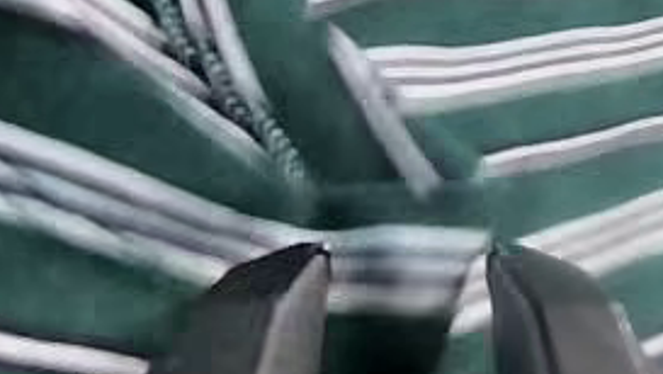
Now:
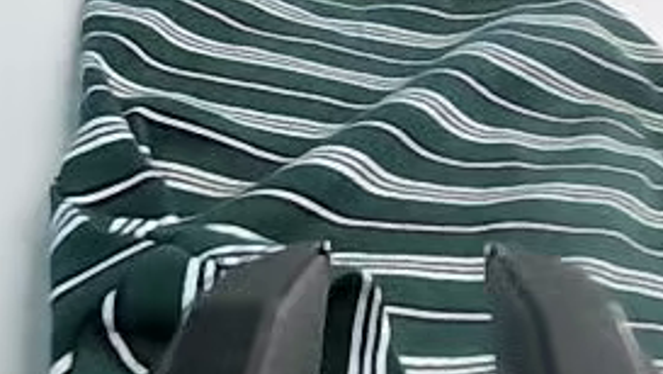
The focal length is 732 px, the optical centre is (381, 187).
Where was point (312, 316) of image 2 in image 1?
on the gripper
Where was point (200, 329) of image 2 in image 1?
on the gripper
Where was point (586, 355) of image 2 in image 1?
on the gripper
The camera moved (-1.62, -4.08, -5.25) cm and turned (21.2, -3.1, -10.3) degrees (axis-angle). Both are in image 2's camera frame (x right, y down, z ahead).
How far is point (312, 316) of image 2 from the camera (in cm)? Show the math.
Match in image 1: it moves with the camera, so can't triangulate
Depth by eye ≈ 8.5 cm
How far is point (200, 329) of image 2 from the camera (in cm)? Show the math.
Match in image 1: it moves with the camera, so can't triangulate
Depth by eye ≈ 7.2 cm
